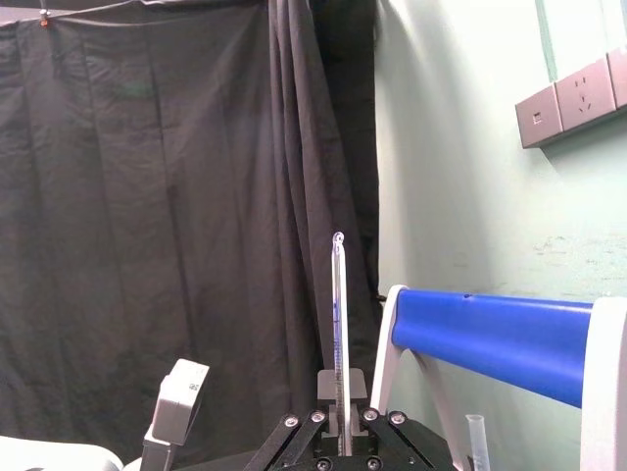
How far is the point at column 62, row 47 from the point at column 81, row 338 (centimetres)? The distance is about 87.8 cm.
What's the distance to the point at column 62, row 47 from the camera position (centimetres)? The camera is 116.1 cm from the point at column 62, row 47.
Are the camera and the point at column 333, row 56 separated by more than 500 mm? yes
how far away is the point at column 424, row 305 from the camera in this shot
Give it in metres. I'd say 0.441 m.
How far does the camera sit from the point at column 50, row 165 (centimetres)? 114.4 cm, roughly.
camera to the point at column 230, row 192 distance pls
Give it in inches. 46.6 in or so.
